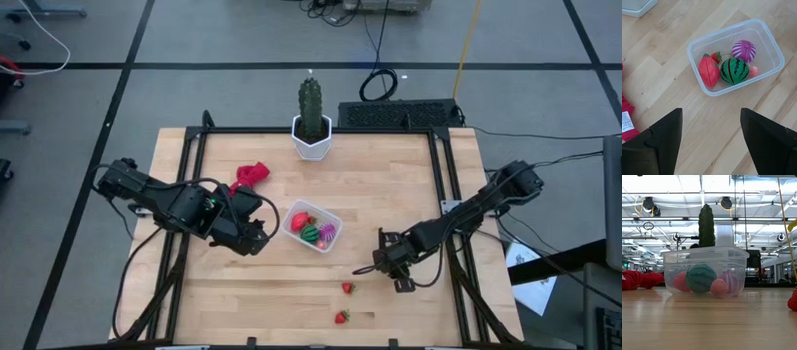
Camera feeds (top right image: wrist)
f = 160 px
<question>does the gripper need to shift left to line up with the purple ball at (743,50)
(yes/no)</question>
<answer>no</answer>
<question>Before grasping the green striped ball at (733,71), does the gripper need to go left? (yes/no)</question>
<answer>no</answer>
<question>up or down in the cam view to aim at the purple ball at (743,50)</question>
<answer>up</answer>
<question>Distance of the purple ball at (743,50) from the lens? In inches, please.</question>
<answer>13.9</answer>
